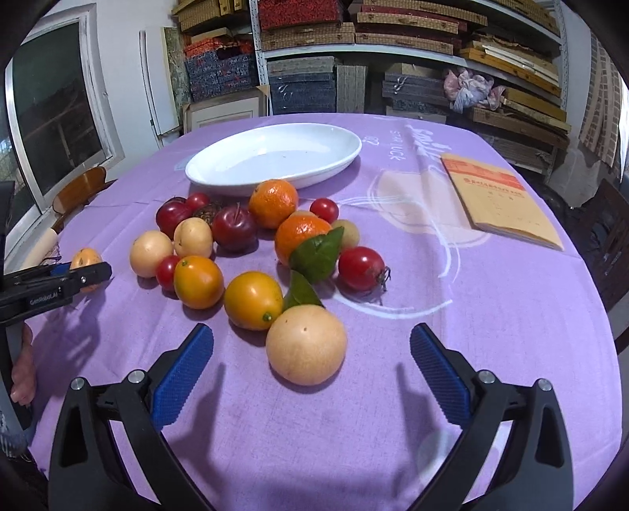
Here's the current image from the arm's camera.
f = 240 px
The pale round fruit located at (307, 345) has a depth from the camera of 4.5 inches.
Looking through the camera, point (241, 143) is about 15.6 inches away.
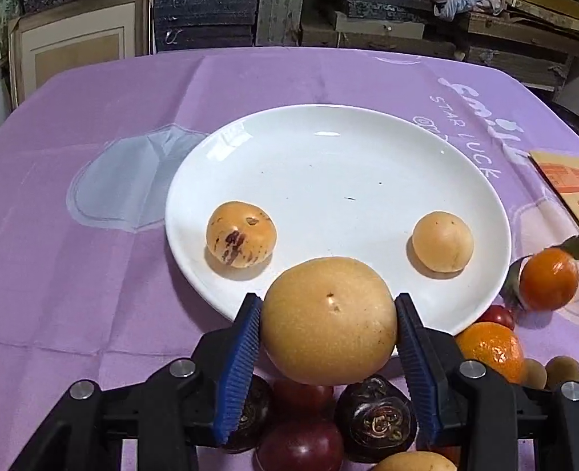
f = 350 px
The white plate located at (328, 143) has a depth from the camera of 13.0 inches.
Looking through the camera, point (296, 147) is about 12.8 inches away.
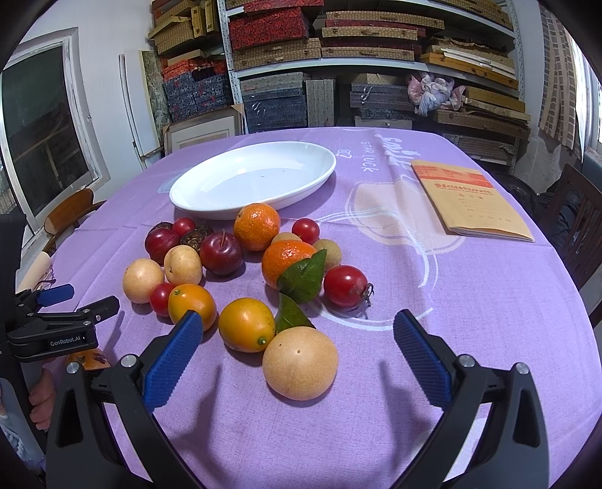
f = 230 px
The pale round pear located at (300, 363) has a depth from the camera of 4.4 inches.
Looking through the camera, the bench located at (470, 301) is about 6.0 inches away.
